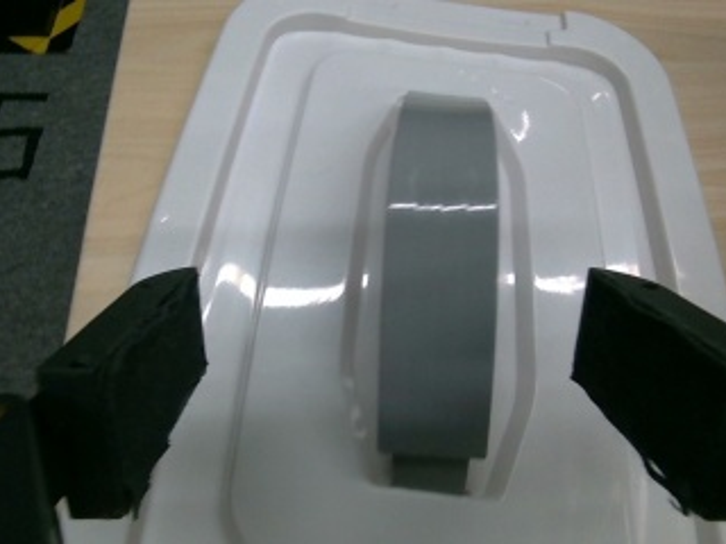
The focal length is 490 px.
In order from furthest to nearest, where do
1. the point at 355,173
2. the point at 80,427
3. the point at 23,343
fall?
the point at 23,343 → the point at 355,173 → the point at 80,427

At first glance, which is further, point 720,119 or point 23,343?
point 23,343

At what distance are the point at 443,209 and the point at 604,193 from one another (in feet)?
0.277

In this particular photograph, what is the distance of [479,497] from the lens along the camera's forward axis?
119mm

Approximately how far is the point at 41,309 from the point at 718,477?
0.897 metres

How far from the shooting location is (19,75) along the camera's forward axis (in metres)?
0.961

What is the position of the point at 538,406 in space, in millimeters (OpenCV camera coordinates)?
(46, 35, 130)

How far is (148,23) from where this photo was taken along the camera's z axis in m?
0.192

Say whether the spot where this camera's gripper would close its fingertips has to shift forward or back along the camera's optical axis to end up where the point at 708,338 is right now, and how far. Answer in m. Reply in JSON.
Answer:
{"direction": "back", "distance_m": 0.044}

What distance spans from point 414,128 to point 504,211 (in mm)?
50

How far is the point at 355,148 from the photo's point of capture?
169mm

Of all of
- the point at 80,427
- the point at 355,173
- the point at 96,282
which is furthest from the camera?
the point at 355,173

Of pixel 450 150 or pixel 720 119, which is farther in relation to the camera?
pixel 720 119

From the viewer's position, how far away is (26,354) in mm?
735

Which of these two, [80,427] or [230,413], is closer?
[80,427]

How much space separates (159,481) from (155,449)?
51 mm

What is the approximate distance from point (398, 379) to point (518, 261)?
0.214 ft

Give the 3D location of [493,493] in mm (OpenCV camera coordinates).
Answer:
(31, 53, 119)

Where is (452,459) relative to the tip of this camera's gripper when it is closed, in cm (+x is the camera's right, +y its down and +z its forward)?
(1.5, 3.8, 0.7)

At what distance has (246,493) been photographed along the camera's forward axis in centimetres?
11.6

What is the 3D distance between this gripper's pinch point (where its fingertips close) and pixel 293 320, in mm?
35

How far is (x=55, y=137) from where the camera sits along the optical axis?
0.907 meters

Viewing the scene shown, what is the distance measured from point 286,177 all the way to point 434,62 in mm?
79

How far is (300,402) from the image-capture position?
126 millimetres

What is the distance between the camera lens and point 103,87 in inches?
38.08

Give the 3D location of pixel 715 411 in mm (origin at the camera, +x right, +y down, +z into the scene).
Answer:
(47, 19, 67)

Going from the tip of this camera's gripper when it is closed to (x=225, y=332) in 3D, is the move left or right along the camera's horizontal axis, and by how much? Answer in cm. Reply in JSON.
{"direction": "left", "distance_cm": 4.4}
